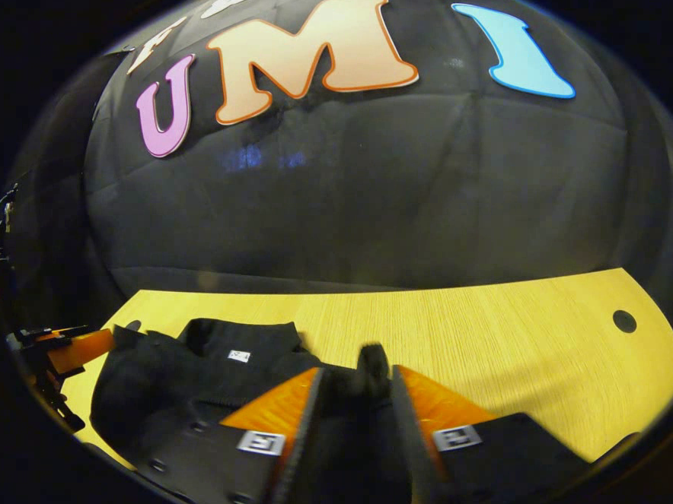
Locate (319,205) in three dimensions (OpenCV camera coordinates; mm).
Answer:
(-30, -94, 436)

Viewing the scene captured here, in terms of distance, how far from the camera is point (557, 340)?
17.0 cm

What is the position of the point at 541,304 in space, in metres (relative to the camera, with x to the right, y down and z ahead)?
(0.253, 0.064, 0.227)

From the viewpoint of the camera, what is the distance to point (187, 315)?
35.7 cm

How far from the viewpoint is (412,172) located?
14.62 inches

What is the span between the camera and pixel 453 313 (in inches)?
10.01

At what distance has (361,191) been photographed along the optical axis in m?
0.407

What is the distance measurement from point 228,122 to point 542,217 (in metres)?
0.611

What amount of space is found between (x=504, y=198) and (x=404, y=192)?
0.171 m

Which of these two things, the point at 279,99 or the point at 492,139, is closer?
the point at 492,139

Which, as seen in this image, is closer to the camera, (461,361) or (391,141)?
(461,361)

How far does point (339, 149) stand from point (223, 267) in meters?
0.386

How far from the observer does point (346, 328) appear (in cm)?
26.9

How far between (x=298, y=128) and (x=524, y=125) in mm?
376

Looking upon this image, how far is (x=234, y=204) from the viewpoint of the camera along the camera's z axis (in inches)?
18.61

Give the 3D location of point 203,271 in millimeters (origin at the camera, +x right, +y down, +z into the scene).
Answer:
(-333, 43, 565)

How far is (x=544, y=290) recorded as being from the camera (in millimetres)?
249

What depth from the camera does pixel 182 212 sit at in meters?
0.506

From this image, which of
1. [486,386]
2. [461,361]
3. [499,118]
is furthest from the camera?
[499,118]

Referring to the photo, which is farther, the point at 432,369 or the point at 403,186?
the point at 403,186

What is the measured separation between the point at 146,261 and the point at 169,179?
31.0 cm

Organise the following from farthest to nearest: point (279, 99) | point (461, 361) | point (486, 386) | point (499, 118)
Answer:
1. point (279, 99)
2. point (499, 118)
3. point (461, 361)
4. point (486, 386)

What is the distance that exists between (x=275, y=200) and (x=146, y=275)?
21.80 inches
